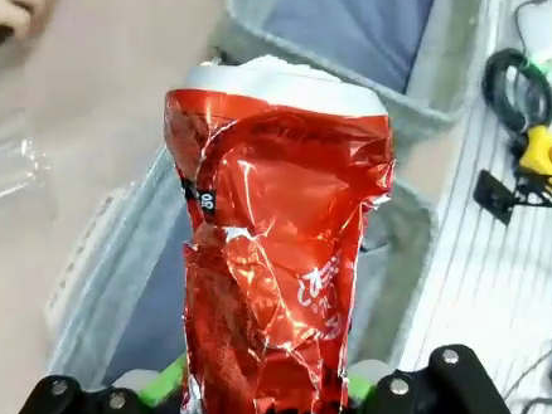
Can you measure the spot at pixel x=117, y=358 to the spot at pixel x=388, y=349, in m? 0.215 m.
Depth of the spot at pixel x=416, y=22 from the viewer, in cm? 50.6 cm.
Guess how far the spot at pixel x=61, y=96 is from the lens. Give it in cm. 37.2 cm.
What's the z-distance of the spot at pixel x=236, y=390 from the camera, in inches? 3.8 in.
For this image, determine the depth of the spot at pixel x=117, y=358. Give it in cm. 33.8 cm.
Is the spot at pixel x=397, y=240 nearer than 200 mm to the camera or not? No.
